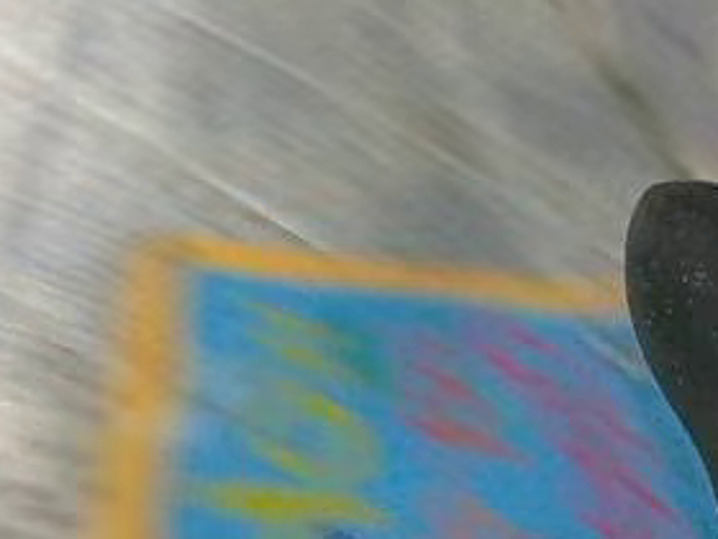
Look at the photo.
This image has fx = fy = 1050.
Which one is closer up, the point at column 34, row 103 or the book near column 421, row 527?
book near column 421, row 527
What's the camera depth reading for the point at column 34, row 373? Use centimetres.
31.7
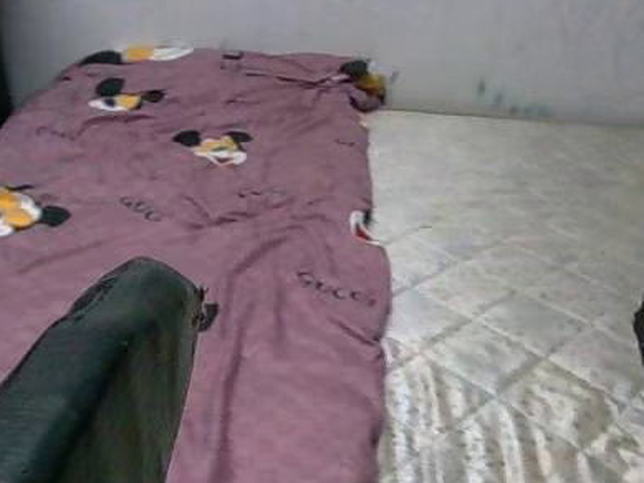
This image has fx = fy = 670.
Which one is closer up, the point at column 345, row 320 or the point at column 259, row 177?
point at column 345, row 320
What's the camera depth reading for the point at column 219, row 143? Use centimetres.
113.3
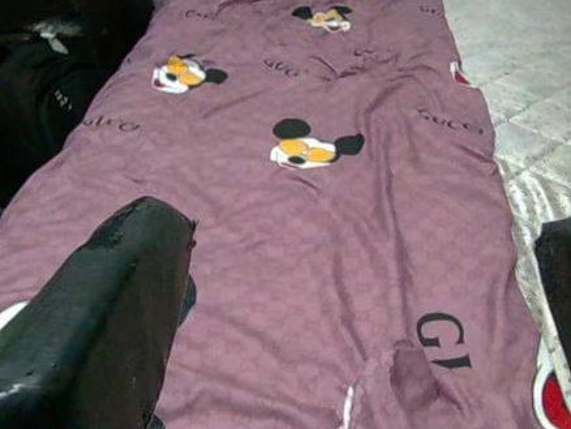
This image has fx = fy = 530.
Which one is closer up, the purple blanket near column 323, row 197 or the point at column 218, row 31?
purple blanket near column 323, row 197
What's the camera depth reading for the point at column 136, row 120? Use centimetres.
84.6
